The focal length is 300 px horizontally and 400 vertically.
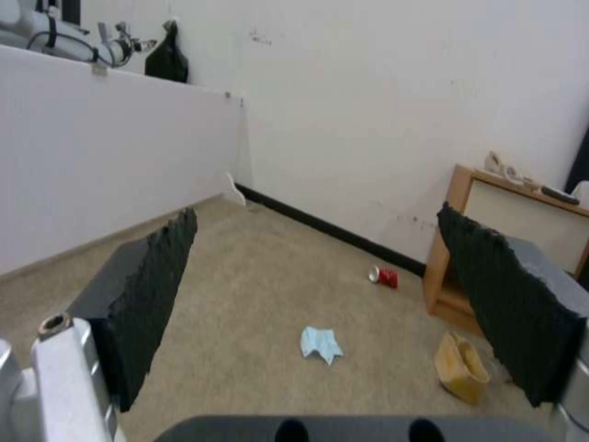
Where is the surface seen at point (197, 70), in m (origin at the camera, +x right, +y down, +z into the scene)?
(-0.546, -0.633, 1.666)

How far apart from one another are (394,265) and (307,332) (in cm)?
76.0

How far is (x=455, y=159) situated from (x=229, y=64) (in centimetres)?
119.1

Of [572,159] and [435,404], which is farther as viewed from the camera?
[572,159]

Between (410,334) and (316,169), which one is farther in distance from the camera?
(316,169)

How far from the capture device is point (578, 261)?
97.8cm

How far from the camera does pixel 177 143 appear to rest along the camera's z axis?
3.848ft

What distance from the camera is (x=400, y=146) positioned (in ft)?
4.554

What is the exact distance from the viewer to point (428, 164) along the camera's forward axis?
136.0cm

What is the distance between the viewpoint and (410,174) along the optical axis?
4.563 ft

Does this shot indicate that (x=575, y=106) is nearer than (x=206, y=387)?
No

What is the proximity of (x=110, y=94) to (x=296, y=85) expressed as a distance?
87.7 cm

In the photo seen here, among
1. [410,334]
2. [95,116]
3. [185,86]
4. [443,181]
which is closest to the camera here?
[95,116]

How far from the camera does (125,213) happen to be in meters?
1.004

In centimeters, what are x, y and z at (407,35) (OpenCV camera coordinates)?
(49.7, -61.6, 131.1)

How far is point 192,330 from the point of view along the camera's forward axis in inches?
29.82

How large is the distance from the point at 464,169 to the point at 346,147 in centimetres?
52.6

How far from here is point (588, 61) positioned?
112.4 cm

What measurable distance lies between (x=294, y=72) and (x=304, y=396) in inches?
46.93

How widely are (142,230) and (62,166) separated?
1.141 feet

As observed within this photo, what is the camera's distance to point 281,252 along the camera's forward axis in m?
1.250

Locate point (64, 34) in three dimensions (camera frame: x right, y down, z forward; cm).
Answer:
(-76.4, -46.2, 97.6)

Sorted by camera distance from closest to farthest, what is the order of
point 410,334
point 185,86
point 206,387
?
point 206,387 < point 410,334 < point 185,86
